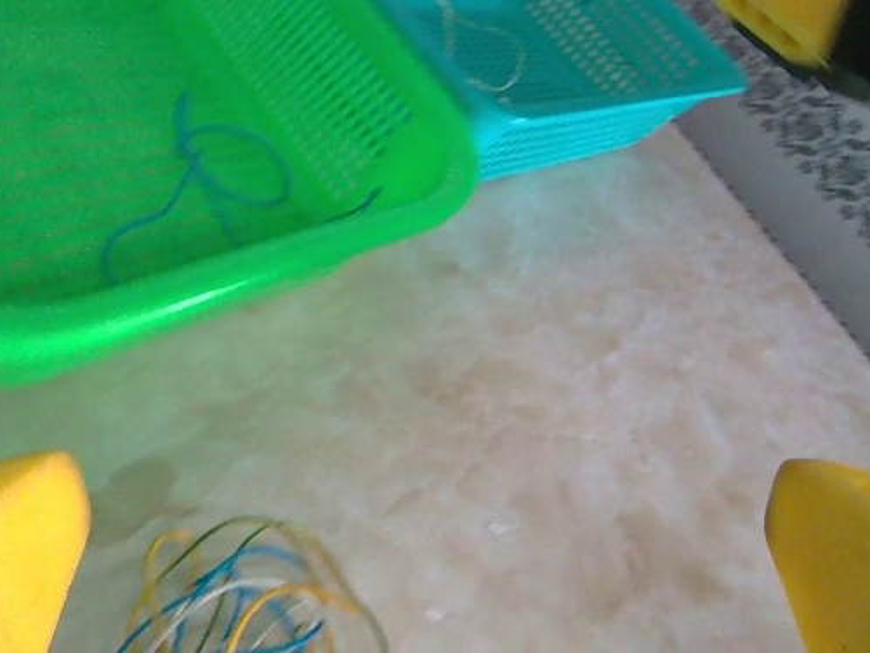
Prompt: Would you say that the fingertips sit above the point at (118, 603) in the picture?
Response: yep

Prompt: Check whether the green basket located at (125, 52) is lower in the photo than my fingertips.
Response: nope

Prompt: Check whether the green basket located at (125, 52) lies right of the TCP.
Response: nope

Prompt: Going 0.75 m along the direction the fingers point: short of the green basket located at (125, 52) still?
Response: nope

